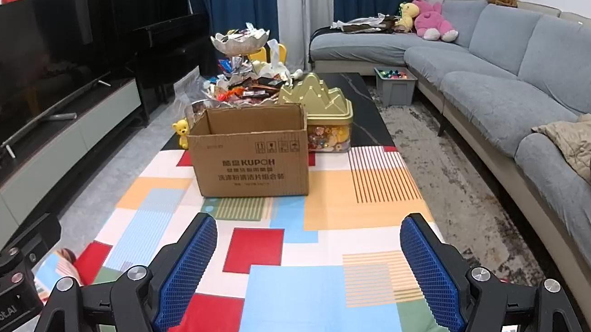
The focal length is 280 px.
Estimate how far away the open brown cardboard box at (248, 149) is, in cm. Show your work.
Real span ≈ 23.3 cm
Edges: (189, 153), (308, 147)
Span in pixels = sqrt((308 - 189)^2 + (153 - 147)^2) = 119 px
Depth = focal length * real span / span in pixels = 280 * 23.3 / 119 = 54.8 cm
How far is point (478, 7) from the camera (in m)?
1.909
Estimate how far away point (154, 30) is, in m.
1.692
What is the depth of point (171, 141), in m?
0.817
